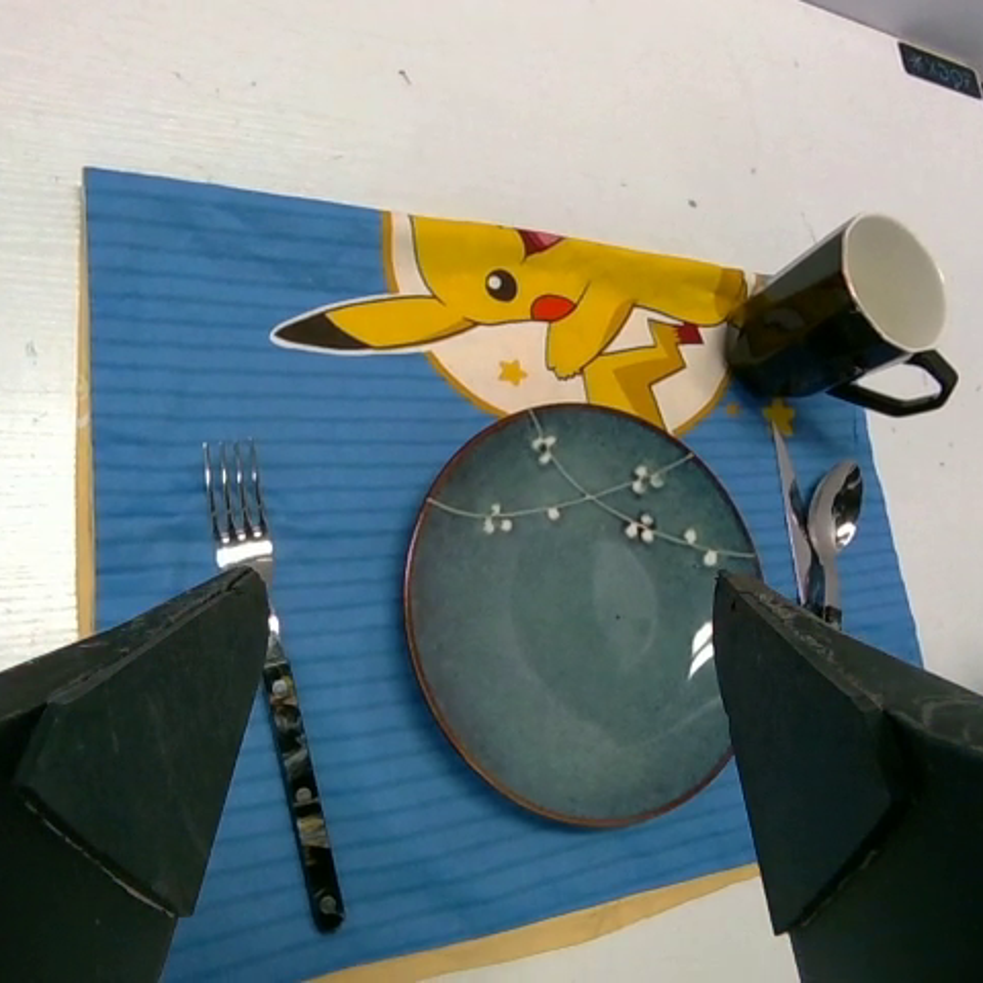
the mug at pixel (855,308) breadth - 12 cm.
the plate at pixel (574,537) vs the fork at pixel (240,531) nearer camera - The fork.
